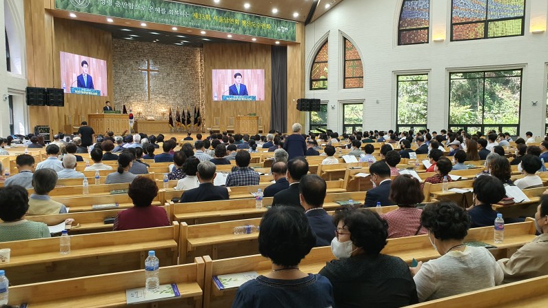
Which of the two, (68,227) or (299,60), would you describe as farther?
(299,60)

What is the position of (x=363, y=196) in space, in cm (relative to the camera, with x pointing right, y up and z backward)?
(110, -52, -521)

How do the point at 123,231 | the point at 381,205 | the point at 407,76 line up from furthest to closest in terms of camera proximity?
the point at 407,76 → the point at 381,205 → the point at 123,231

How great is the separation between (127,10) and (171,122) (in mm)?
7952

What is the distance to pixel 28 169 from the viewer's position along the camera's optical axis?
5.74m

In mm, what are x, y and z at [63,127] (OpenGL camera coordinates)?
(-8490, 1085, -17148)

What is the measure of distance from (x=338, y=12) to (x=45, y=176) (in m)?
18.7

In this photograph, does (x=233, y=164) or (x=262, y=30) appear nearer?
(x=233, y=164)

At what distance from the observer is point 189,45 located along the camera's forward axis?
24.4 meters

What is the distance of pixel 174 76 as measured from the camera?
2427 centimetres

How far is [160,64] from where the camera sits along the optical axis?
2385cm

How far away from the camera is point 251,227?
12.6ft

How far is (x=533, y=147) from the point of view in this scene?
723 cm

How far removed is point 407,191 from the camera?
324cm

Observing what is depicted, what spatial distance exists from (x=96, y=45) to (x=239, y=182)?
56.5 feet

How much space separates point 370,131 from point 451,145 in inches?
368

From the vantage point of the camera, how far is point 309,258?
2.86 meters

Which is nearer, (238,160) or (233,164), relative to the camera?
(238,160)

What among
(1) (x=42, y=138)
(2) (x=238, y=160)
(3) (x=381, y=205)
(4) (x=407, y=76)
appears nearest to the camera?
(3) (x=381, y=205)

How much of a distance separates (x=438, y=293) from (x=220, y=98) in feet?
71.6

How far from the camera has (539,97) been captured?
1649 cm

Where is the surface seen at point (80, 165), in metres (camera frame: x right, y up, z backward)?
(-3.52, -0.21, -7.72)

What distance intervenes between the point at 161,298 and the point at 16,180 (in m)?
4.05
